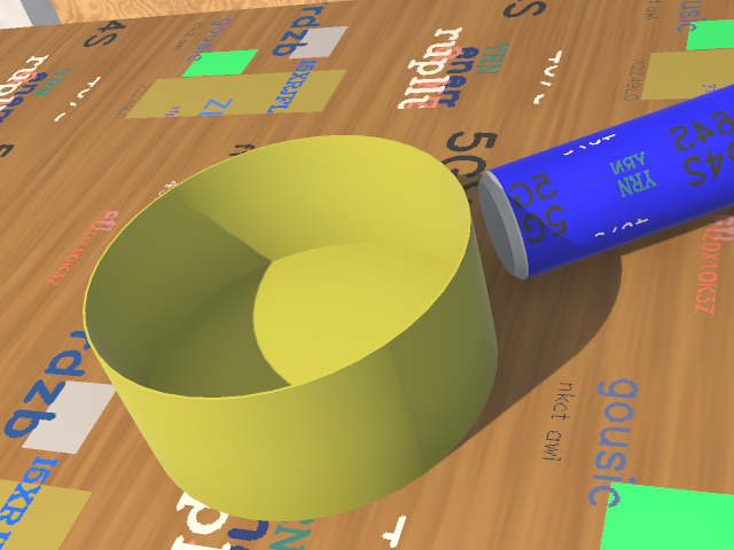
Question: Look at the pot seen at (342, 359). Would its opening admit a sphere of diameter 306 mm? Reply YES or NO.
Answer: NO

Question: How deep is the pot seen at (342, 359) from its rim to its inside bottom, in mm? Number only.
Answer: 64

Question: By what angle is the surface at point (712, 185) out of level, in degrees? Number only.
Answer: 83

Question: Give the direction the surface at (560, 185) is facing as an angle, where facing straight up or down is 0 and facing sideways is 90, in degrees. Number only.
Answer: 32

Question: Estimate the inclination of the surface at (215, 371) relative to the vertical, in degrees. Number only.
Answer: 90

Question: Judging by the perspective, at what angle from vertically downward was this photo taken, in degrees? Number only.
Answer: 51

